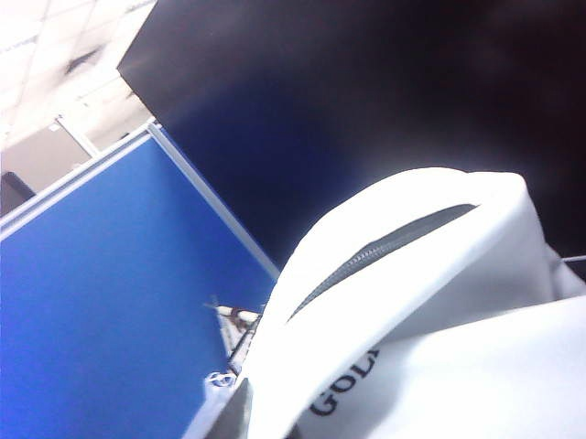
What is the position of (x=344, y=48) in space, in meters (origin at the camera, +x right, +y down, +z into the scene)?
(0.033, -0.122, 0.300)

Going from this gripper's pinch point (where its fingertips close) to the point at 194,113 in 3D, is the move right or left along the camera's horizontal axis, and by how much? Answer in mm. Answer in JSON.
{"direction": "left", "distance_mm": 97}

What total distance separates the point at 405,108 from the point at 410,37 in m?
0.052

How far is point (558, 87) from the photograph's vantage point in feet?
0.807

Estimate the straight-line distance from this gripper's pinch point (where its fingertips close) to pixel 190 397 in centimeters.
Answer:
60.7

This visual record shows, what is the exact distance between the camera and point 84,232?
1.910 ft

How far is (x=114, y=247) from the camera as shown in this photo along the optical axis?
1.978ft

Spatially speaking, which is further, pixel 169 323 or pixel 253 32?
pixel 169 323

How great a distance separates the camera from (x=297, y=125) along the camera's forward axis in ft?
1.215

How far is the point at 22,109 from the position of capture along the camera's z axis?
252.3 cm

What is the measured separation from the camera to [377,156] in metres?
0.350

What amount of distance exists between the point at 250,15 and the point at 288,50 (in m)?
0.039

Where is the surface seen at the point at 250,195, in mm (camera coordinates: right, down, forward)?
(-54, -26, 469)

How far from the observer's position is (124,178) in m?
0.630

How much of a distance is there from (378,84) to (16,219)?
480 millimetres

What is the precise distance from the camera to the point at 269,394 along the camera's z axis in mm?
87

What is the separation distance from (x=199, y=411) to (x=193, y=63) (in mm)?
508

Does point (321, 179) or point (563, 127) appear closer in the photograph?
point (563, 127)

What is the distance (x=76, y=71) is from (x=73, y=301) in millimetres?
2722

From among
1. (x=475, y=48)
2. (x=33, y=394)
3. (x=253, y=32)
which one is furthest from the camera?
(x=33, y=394)

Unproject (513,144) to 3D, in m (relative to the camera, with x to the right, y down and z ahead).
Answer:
(0.146, -0.050, 0.285)

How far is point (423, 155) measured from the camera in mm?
328

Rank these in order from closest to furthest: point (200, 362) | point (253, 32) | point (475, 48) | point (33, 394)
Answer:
point (475, 48)
point (253, 32)
point (33, 394)
point (200, 362)

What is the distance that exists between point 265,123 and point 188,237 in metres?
0.351

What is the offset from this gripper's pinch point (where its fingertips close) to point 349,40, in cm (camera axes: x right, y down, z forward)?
(4.5, -16.3, 19.9)

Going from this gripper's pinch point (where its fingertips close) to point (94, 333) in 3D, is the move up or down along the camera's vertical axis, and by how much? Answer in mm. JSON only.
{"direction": "down", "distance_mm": 118}

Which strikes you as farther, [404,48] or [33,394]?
[33,394]
